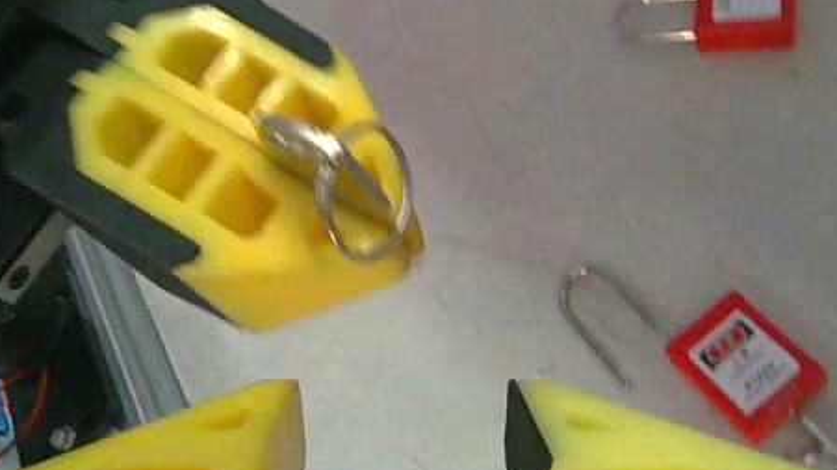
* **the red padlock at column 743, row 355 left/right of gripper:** right
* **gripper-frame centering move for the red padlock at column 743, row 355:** 0.133 metres to the right, then 0.125 metres down
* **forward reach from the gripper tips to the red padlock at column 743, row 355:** 0.148 metres
